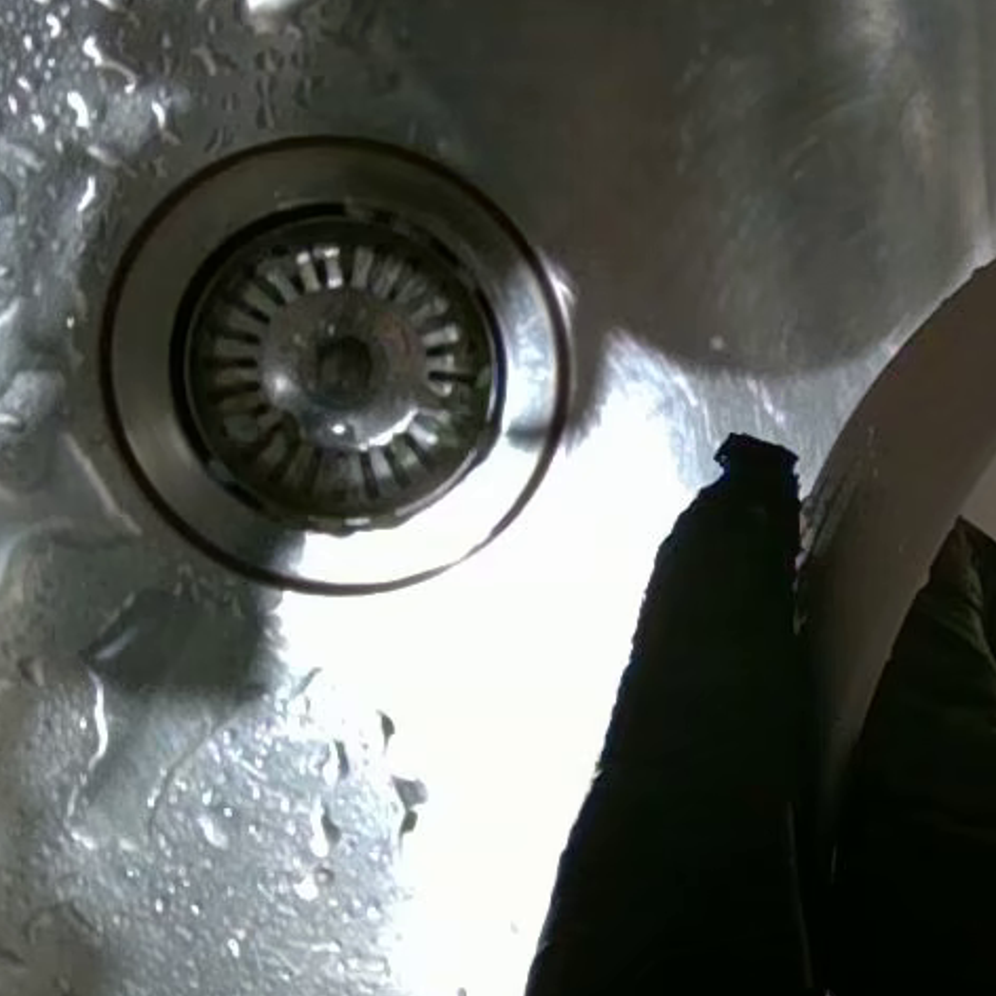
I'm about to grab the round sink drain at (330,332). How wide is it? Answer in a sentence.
Width-wise, the round sink drain at (330,332) comes in at 12.0 centimetres.
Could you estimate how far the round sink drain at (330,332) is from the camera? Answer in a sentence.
As far as I can tell, the round sink drain at (330,332) is 37.0 centimetres from the camera.
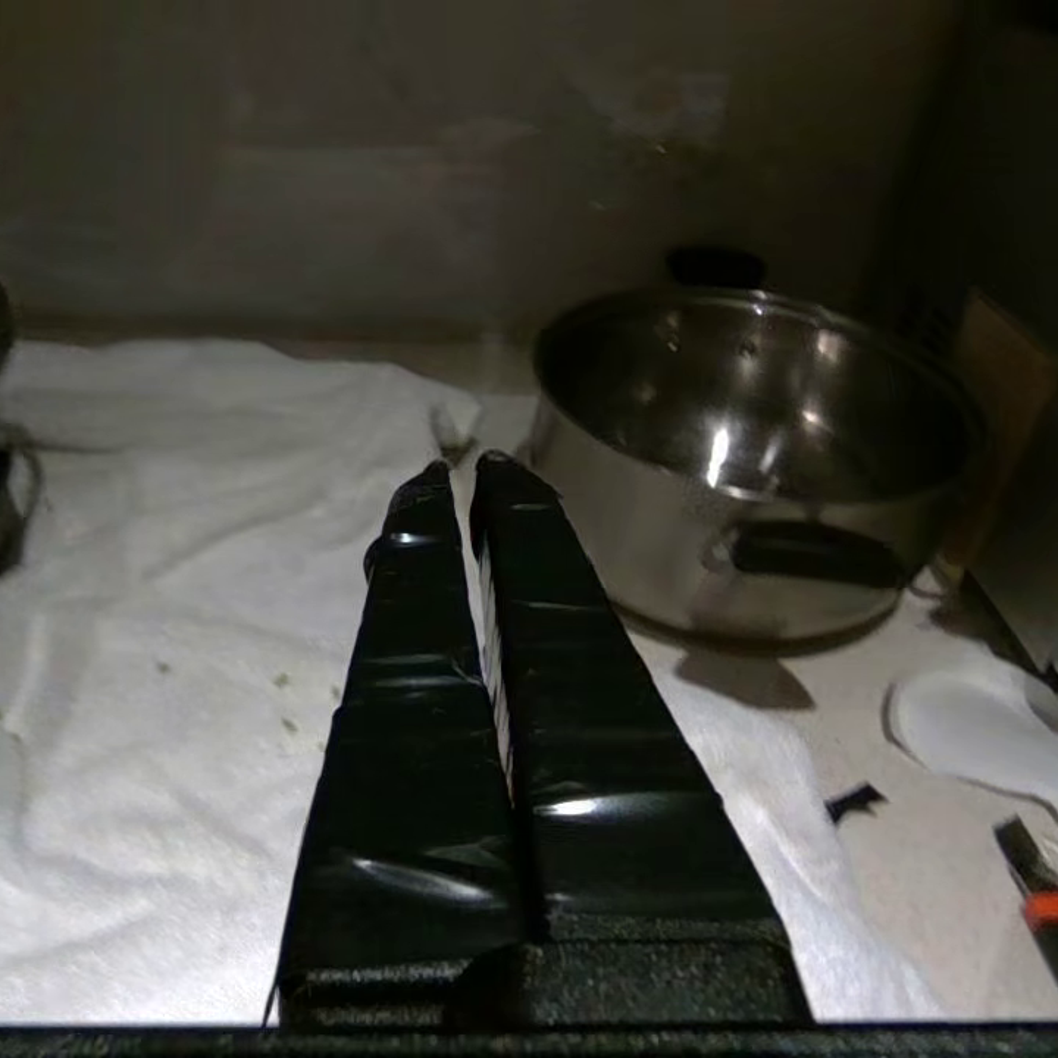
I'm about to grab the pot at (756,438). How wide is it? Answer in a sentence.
Width-wise, the pot at (756,438) comes in at 22.2 centimetres.
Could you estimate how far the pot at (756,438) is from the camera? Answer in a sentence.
As far as I can tell, the pot at (756,438) is 63.7 centimetres from the camera.
